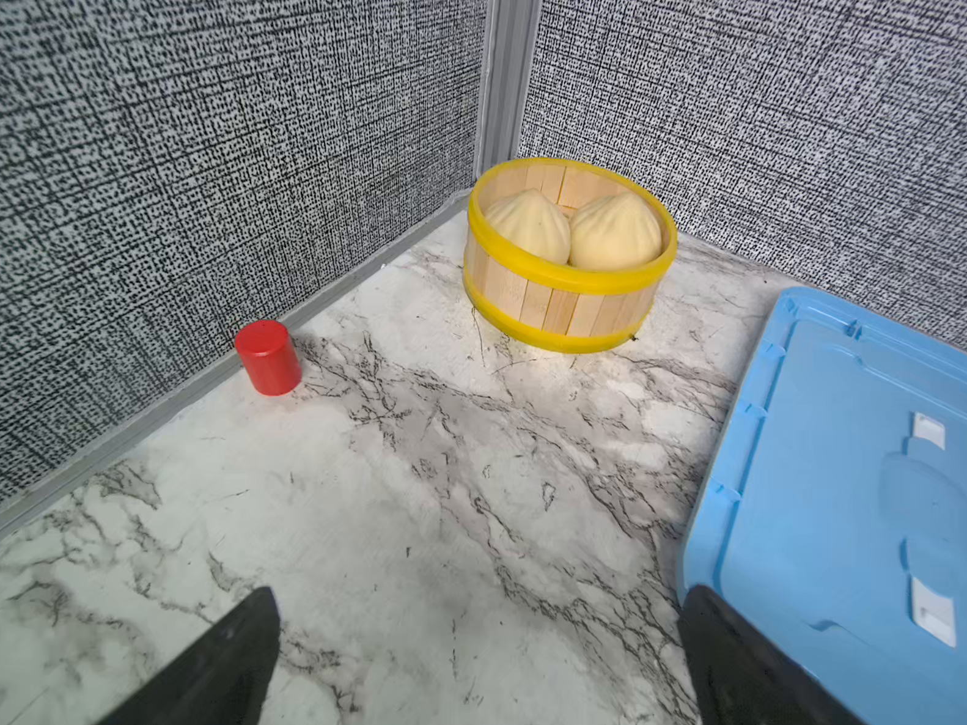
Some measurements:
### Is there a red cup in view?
yes

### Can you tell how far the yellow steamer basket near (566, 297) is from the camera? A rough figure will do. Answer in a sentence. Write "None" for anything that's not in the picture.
The yellow steamer basket near (566, 297) sits 28 cm from the camera.

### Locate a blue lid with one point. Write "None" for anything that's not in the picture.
(890, 509)

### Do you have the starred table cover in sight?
no

